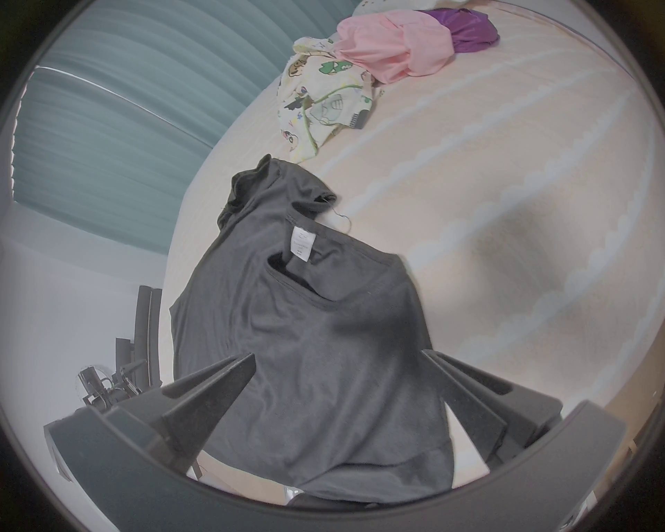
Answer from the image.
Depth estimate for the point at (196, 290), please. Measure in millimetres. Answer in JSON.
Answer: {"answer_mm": 343}
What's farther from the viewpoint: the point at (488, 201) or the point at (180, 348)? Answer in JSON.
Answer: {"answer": "point at (180, 348)"}
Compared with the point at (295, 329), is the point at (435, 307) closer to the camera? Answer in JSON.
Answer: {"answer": true}
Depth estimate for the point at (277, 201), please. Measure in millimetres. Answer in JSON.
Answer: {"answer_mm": 232}
